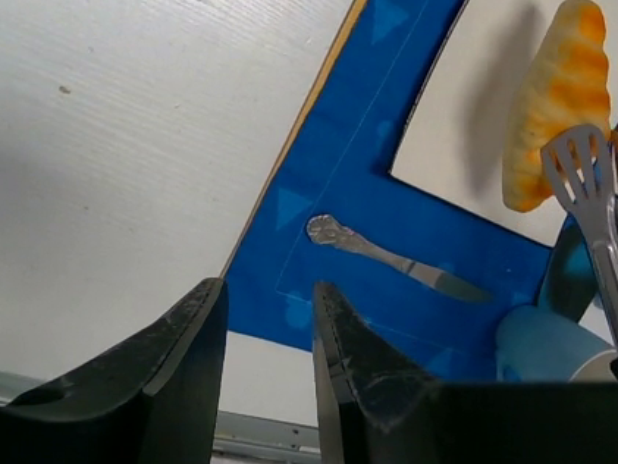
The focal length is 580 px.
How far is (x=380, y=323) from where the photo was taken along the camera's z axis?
53.2cm

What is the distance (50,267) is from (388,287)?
28.1 cm

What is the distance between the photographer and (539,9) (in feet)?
1.48

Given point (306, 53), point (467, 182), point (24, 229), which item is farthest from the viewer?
point (467, 182)

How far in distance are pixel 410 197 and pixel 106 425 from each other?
0.45 metres

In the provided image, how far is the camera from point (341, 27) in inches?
16.05

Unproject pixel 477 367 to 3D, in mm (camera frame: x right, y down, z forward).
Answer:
(176, 142, 609)

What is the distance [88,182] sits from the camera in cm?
38.0

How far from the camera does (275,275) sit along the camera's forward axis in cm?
46.6

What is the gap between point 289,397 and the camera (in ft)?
1.73

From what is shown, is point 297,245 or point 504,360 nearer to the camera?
point 297,245

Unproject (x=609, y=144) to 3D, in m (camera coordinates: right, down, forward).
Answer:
(0.202, -0.059, 0.392)

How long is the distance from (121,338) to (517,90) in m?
0.37

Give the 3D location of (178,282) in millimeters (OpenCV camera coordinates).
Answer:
(-100, 38, 436)

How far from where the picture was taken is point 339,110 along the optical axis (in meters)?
0.43

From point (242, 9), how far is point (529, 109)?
21.3 centimetres

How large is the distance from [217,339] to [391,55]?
34.7cm

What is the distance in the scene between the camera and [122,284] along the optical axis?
41.9 centimetres

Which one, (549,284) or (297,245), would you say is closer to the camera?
(297,245)

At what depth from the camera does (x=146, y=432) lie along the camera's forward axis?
6.8 centimetres

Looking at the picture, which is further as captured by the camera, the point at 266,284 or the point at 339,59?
the point at 266,284

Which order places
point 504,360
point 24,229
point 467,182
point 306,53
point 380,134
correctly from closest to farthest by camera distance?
point 24,229 → point 306,53 → point 380,134 → point 467,182 → point 504,360

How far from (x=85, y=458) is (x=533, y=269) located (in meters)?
0.59
